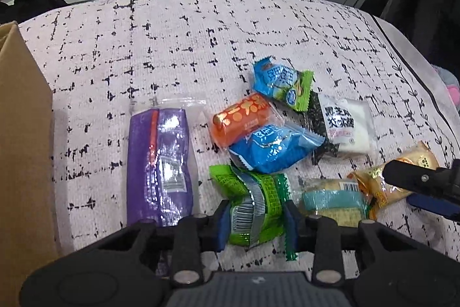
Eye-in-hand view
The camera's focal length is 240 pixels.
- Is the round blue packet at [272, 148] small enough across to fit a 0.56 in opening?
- no
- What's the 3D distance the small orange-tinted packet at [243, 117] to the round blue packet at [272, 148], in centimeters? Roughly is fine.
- It comes to 3 cm.
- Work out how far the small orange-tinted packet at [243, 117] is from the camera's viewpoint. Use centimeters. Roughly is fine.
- It's about 17 cm away.
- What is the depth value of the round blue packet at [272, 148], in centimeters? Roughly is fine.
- 16 cm.
